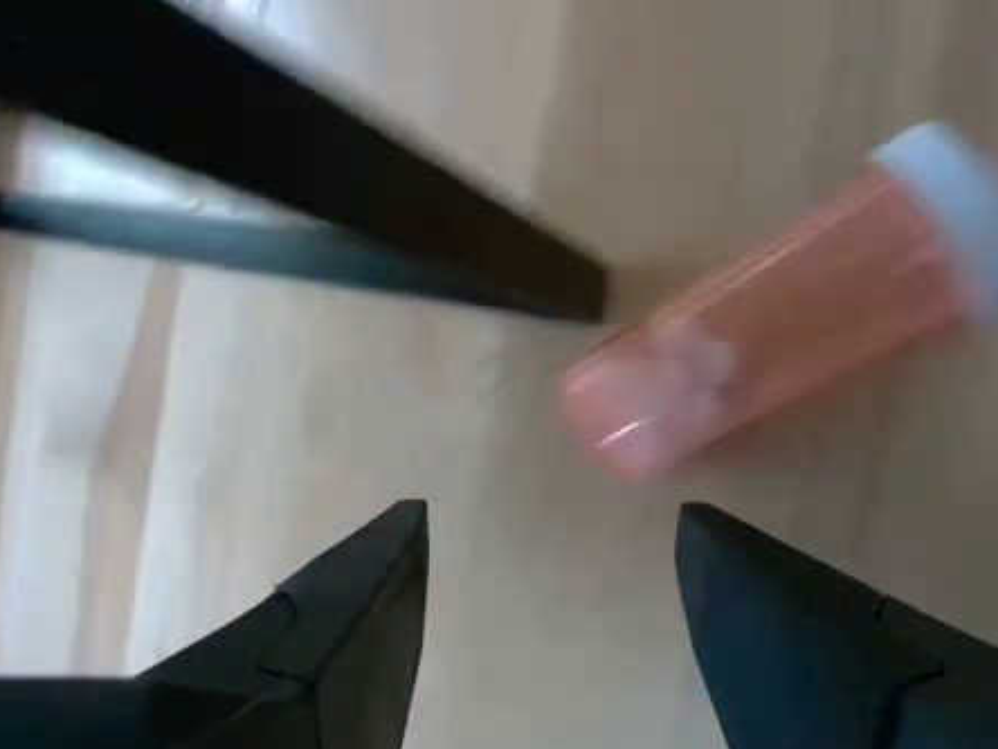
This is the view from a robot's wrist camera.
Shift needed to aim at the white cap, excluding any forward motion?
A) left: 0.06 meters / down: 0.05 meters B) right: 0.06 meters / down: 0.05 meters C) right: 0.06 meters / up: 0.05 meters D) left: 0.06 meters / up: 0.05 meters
C)
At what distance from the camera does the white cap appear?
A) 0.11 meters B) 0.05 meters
A)
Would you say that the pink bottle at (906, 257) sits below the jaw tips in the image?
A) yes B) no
B)
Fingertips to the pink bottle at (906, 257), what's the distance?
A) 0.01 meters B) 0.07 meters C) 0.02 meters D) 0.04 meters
B)
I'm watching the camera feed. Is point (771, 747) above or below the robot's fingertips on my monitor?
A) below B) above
A)
